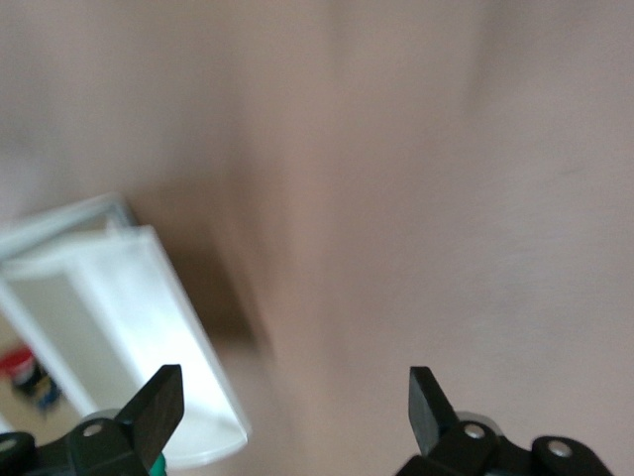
- What distance separates the spot at pixel (579, 90) from the camera?
A. 22 centimeters
B. 41 centimeters
- A
- distance from camera to the spot at pixel (511, 395)?
A. 34 centimeters
B. 68 centimeters
- A
- Quick one: depth of the spot at pixel (288, 338)?
A. 45 centimeters
B. 356 centimeters
C. 89 centimeters
D. 178 centimeters
- A
- I'm trying to tell which is farther from the camera, the spot at pixel (395, 75) or the spot at pixel (562, 393).
A. the spot at pixel (395, 75)
B. the spot at pixel (562, 393)
- B
- Camera-to-spot at pixel (168, 43) range?
A. 15 centimeters
B. 33 centimeters
- B
- What's the straight distance from the spot at pixel (562, 393) over to the spot at pixel (168, 43)?
A. 72 centimeters
B. 28 centimeters
C. 45 centimeters
- C
